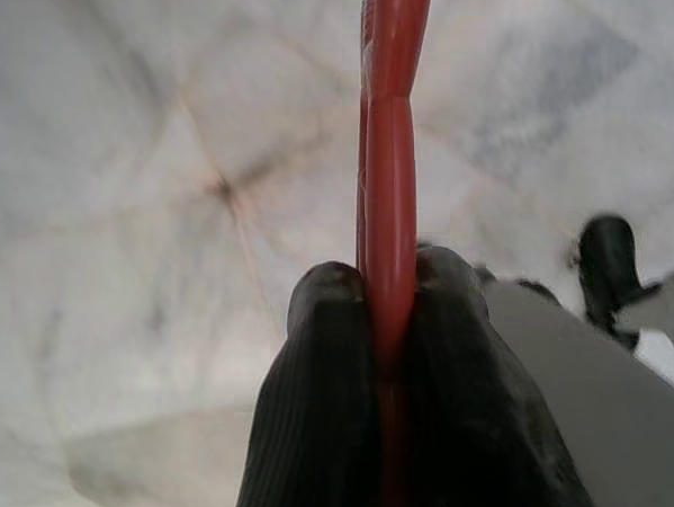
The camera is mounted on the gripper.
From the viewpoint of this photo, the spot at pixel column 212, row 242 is 65.8 centimeters away.
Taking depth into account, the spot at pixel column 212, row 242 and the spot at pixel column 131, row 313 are 16.9 centimeters apart.
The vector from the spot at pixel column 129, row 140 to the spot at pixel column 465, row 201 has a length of 48.3 centimeters.
